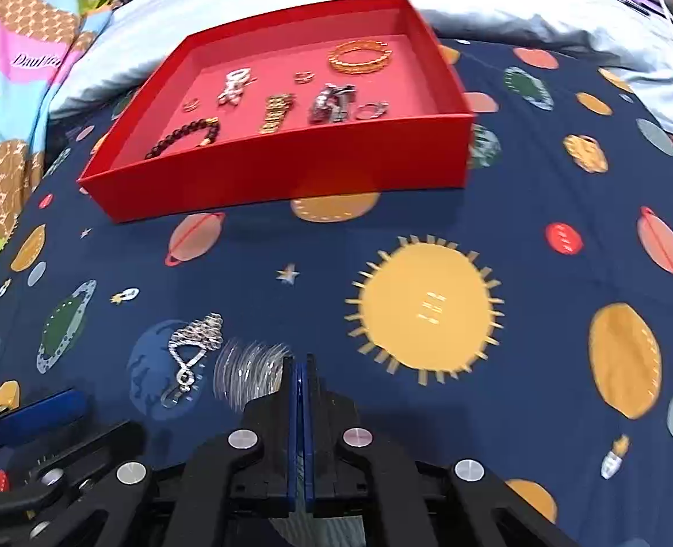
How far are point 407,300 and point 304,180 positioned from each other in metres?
0.085

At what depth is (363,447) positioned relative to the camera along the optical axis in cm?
7.5

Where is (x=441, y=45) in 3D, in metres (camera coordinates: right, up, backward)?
(0.108, 0.221, -0.288)

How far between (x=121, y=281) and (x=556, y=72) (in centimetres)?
40.6

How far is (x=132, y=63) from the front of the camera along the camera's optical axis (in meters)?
0.336

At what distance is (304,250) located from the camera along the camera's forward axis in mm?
184

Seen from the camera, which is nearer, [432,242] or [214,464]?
[214,464]

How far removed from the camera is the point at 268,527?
11.8 centimetres

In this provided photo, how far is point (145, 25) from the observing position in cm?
43.2

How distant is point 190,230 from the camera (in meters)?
0.206

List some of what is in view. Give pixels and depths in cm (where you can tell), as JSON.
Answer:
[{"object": "orange bangle", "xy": [359, 55]}, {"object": "pendant", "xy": [195, 349], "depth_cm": 16.5}, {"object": "dark bead bracelet", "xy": [181, 132]}, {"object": "dark blue planet-print cloth", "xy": [431, 308], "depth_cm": 15.7}]

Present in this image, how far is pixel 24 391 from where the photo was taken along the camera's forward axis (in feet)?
0.541

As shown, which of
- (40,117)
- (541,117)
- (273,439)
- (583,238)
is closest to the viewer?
(273,439)

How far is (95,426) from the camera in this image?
0.488 ft

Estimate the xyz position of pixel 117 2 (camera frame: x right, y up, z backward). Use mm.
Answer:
(-587, 779, -642)

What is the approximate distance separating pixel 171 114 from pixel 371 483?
34.1 centimetres

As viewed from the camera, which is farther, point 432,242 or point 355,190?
point 355,190

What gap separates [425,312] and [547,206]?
3.93 inches
